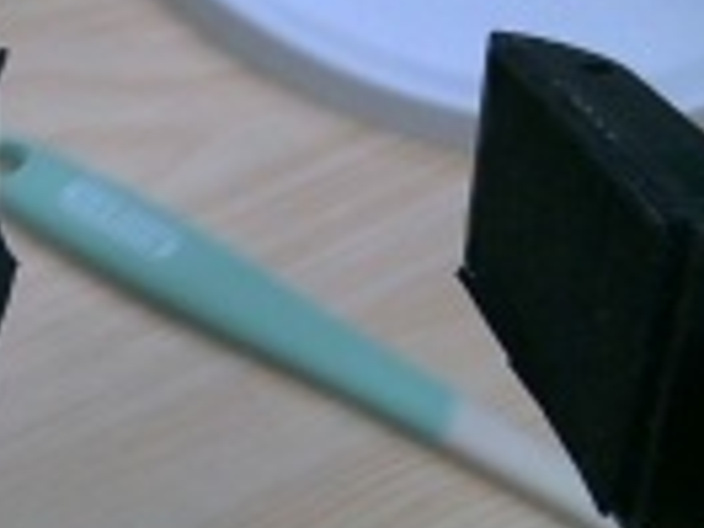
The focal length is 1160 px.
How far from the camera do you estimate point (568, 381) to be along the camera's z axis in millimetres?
94

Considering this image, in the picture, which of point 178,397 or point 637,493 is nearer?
point 637,493

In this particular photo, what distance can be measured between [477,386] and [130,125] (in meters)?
0.088

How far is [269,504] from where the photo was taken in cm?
20.8

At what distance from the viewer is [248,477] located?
0.210 m

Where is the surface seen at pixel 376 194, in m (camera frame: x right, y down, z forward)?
(0.004, -0.015, 0.251)

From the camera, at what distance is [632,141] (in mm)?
88

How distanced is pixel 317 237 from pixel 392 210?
19mm

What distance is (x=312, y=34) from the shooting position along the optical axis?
0.837ft

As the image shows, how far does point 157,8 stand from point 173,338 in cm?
8.5

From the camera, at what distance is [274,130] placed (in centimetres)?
25.2

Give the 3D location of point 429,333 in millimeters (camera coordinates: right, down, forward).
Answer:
(14, 13, 237)

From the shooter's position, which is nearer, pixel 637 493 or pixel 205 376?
pixel 637 493

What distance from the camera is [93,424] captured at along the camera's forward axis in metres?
0.205

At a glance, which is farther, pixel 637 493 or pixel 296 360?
pixel 296 360

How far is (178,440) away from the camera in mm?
209

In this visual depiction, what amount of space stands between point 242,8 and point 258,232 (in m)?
0.053

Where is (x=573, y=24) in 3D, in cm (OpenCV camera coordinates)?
(5.2, -5.8, 28.4)

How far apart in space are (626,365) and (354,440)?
0.139 meters

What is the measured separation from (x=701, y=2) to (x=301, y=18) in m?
0.109

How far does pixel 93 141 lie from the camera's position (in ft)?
0.775
